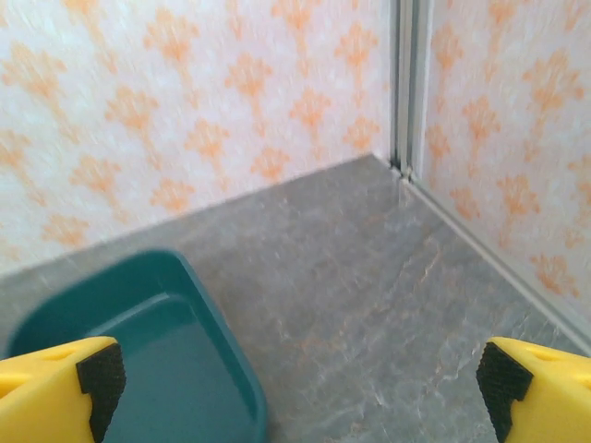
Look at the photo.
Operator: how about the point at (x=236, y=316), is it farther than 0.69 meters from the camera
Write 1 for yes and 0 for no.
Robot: 0
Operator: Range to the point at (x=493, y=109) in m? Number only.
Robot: 0.373
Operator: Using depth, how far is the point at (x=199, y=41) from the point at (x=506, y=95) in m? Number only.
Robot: 0.326
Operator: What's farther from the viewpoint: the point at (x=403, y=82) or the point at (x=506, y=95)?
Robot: point at (x=403, y=82)
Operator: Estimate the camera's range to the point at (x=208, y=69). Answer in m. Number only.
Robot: 0.417
